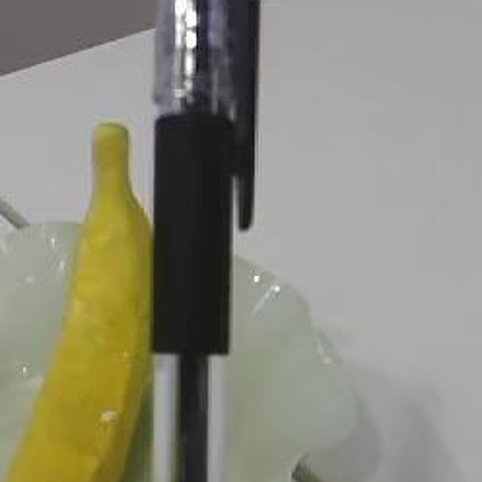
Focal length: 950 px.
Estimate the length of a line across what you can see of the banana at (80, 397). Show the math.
Actual size ~ 3.9 cm
Edges: (44, 387), (139, 414)
Size in pixels = sqrt((139 - 44)**2 + (414 - 387)**2) = 99 px
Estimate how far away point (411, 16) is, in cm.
77.4
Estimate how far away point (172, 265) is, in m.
0.102
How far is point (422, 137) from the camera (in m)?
0.600
